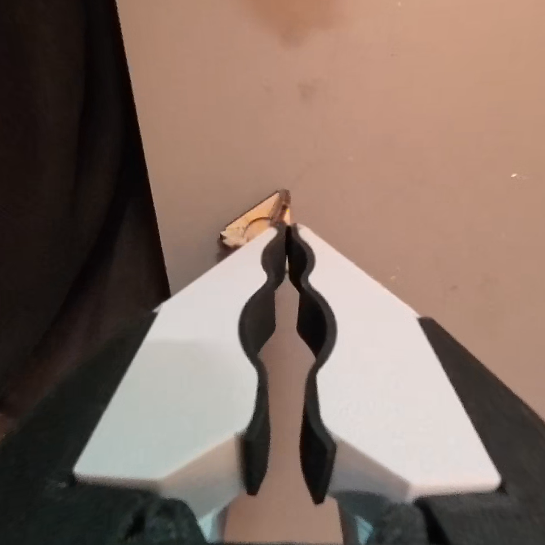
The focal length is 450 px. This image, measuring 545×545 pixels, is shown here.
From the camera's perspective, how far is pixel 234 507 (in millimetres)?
259

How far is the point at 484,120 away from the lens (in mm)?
173

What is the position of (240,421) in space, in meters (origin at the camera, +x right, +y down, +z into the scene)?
(-0.005, 0.024, 0.073)

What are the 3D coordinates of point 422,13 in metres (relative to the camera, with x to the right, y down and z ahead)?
(0.053, -0.091, 0.157)

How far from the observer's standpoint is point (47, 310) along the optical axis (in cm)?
19.2

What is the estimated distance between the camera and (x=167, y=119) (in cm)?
17.0

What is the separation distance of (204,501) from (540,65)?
0.183 m

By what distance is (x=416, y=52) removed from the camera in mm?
162

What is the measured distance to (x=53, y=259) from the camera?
0.179 meters

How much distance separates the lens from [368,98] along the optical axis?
0.553 feet

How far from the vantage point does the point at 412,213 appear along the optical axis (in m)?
0.188

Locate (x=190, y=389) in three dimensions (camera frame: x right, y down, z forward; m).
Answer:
(-0.014, 0.020, 0.079)

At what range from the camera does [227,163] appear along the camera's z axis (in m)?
0.178

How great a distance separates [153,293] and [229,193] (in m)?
0.066
